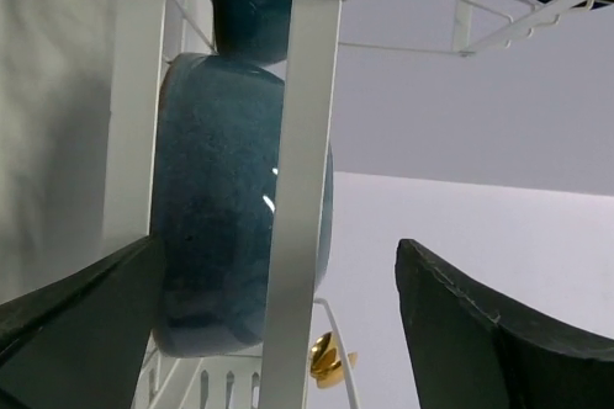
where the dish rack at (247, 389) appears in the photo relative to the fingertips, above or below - below
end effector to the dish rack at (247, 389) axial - 0.7 inches
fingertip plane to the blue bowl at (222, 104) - 1.9 inches
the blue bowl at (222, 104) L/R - left
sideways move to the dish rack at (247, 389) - 1.0 inches to the left
